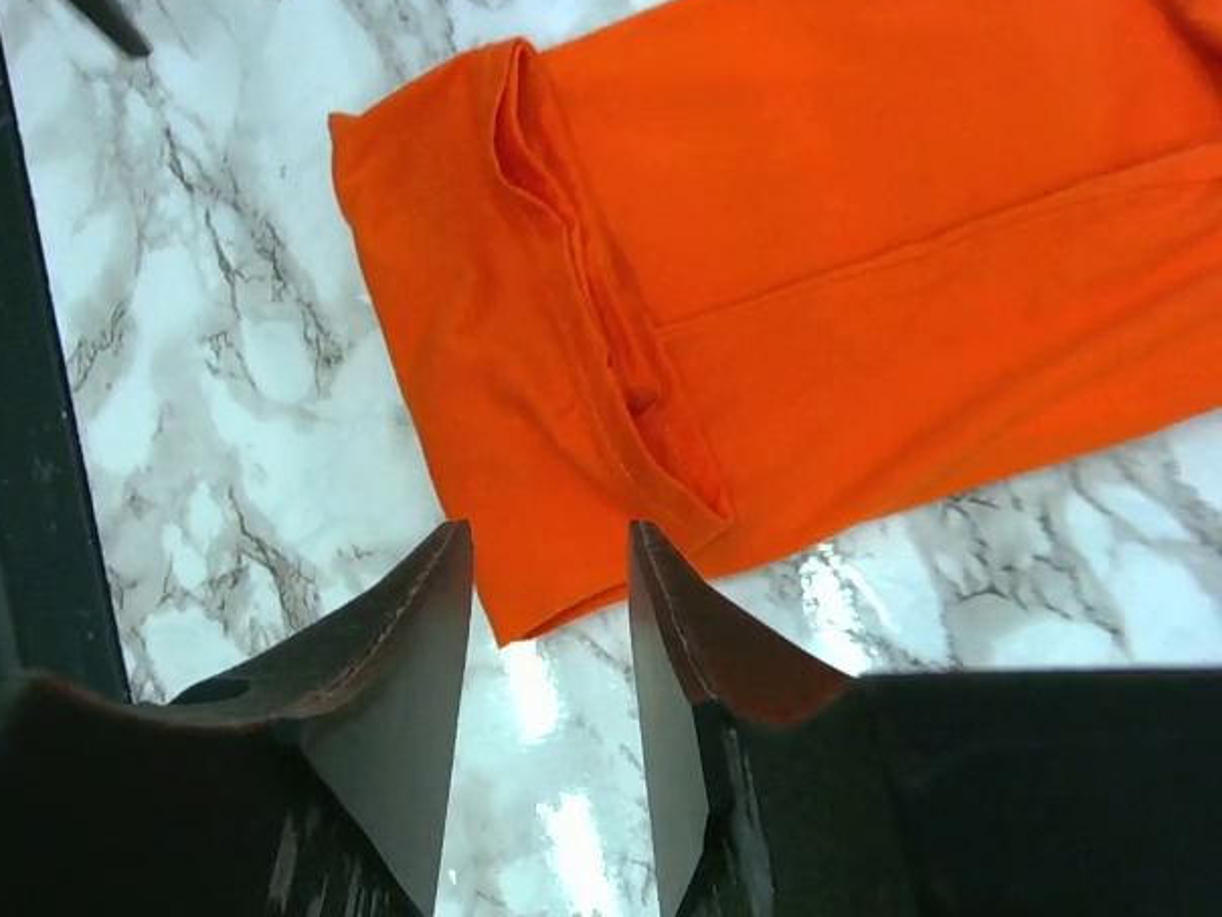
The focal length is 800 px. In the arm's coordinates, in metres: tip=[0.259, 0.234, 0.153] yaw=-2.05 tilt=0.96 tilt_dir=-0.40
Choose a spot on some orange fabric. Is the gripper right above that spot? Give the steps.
Orange fabric: pixel (842, 239)
Spot straight below the gripper: (603, 525)
Offset right in the picture ≈ 0.083 m
Offset up in the picture ≈ 0.096 m
Picture right, in the arm's axes = (cos(yaw), sin(yaw)) = (cos(-2.05), sin(-2.05)) = (-0.461, -0.887)
Picture up, in the arm's axes = (-sin(yaw), cos(yaw)) = (0.887, -0.461)
Move = offset right × picture right + offset up × picture up = 0.083 × (-0.461, -0.887) + 0.096 × (0.887, -0.461) = (0.047, -0.118) m
Target = tip + move = (0.259, 0.234) + (0.047, -0.118) = (0.306, 0.116) m
Distance to move = √(0.047² + (-0.118)²) = 0.127 m
Lined up (within 0.02 m)? 0.127 ≥ 0.02, so no
